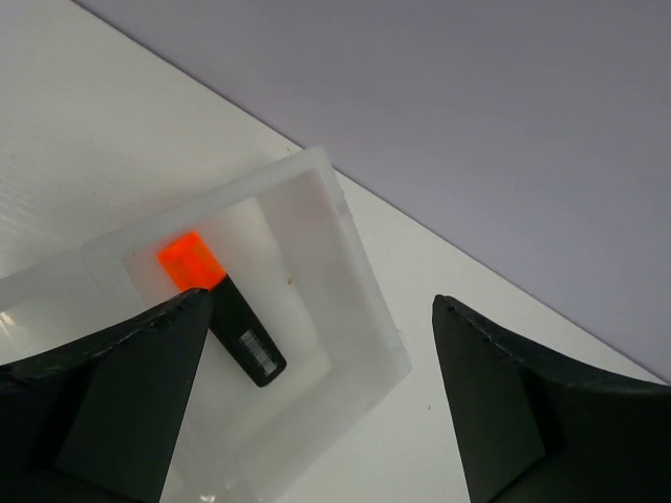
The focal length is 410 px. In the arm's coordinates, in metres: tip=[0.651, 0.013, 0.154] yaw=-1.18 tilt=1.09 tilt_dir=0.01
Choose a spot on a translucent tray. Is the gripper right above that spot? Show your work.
Translucent tray: pixel (358, 262)
Going straight down, the gripper lands at: (215, 296)
Offset right in the picture ≈ 0.057 m
Offset up in the picture ≈ 0.020 m
Picture right, in the arm's axes = (cos(yaw), sin(yaw)) = (cos(-1.18), sin(-1.18)) = (0.381, -0.925)
Picture up, in the arm's axes = (-sin(yaw), cos(yaw)) = (0.925, 0.381)
Move = offset right × picture right + offset up × picture up = 0.057 × (0.381, -0.925) + 0.020 × (0.925, 0.381) = (0.040, -0.045) m
New position = tip + move = (0.651, 0.013) + (0.040, -0.045) = (0.691, -0.032) m
Distance to move = √(0.040² + (-0.045)²) = 0.060 m
Lined up (within 0.02 m)? 0.060 ≥ 0.02, so no
